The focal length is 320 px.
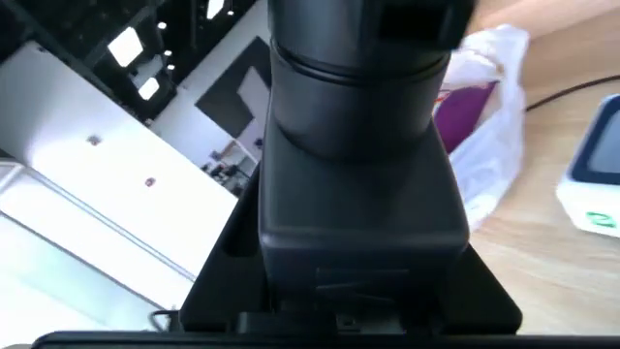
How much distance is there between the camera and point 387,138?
66mm

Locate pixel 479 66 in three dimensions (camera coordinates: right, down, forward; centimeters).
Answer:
(24.7, -15.8, 45.6)

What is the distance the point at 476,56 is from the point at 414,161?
484 mm

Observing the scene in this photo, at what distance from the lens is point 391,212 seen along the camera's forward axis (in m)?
0.064

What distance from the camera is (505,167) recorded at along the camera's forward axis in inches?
14.27

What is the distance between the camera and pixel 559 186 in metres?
0.265

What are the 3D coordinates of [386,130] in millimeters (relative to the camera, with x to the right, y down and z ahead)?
(16, -9, 65)

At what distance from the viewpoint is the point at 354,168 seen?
69 millimetres

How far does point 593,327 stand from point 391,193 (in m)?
0.268

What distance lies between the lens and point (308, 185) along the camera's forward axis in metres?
0.067

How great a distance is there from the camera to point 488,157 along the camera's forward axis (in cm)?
36.5

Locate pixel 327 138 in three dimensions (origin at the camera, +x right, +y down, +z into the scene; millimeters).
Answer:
(4, -8, 66)

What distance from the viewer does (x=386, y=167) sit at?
0.070m

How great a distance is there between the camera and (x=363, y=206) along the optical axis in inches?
2.55
